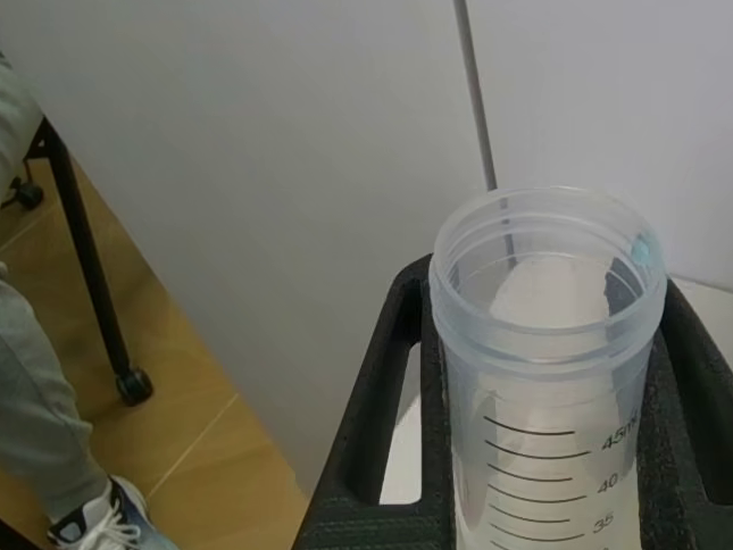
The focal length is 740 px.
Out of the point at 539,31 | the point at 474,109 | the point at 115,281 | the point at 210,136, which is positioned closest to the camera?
the point at 539,31

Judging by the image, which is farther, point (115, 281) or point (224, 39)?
point (115, 281)

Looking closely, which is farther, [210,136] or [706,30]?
[210,136]

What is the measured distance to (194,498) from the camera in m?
1.303

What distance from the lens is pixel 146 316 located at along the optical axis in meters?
1.671

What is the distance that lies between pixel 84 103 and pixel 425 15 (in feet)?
1.189

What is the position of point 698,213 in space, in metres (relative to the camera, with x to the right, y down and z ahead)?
(0.132, -0.025, 0.276)

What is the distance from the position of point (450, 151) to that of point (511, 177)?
3.4 centimetres

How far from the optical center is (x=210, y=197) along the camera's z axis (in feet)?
1.876

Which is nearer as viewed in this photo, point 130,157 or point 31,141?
point 130,157

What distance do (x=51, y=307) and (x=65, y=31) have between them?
1.404m

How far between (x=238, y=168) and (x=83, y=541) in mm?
851

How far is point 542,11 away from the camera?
255 millimetres

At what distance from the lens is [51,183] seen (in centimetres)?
215.1

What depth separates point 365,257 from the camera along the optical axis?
0.493 meters

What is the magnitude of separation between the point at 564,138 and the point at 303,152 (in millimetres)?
188

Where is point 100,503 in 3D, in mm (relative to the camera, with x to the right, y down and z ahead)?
(-397, 348, 1162)

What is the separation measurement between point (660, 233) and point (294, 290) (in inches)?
14.18

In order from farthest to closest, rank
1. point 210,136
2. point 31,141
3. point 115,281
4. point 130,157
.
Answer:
point 115,281 → point 31,141 → point 130,157 → point 210,136

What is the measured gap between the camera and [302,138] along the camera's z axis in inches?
16.92

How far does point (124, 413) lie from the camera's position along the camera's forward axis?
149.1 centimetres

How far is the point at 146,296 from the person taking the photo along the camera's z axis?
1719mm

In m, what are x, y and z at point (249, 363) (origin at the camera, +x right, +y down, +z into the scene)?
(-0.125, 0.098, 0.832)
